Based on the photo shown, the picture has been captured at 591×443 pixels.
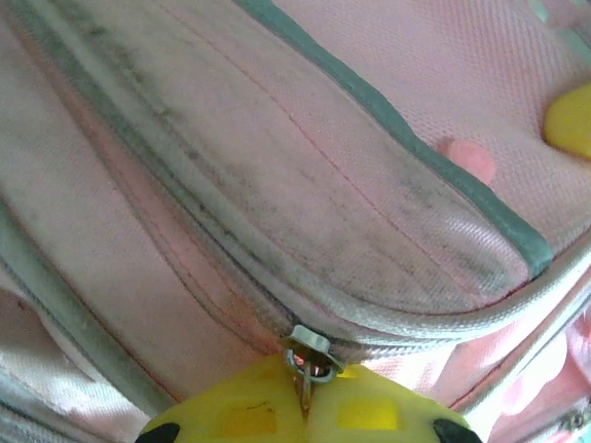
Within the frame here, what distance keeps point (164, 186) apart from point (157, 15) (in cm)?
4.0

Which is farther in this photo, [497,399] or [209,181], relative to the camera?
[497,399]

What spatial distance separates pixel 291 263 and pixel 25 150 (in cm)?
6.0

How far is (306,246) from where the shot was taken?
82mm

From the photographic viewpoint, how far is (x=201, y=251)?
84mm

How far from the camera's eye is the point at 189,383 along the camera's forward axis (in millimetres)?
92

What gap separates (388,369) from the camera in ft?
0.297

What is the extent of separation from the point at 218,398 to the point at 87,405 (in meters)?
0.044

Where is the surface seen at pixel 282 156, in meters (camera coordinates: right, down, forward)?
(-0.003, -0.014, 0.087)

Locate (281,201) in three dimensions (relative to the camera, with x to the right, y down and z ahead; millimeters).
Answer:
(-3, -4, 84)

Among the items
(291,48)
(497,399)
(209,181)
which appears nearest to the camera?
(209,181)

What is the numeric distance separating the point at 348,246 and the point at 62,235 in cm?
6.0

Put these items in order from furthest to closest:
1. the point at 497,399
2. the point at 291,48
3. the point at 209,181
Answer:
the point at 497,399 → the point at 291,48 → the point at 209,181

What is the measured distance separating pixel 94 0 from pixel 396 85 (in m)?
0.075

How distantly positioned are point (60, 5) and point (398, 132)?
3.18 inches

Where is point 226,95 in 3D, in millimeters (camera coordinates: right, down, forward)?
(-15, -28, 88)

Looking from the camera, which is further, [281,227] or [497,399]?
[497,399]

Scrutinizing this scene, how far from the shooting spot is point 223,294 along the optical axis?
0.085 metres

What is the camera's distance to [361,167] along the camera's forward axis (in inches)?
3.69

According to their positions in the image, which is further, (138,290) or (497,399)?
(497,399)

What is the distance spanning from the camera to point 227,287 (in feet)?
0.278

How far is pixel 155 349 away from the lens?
0.090 meters

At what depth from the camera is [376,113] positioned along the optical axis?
3.93 inches
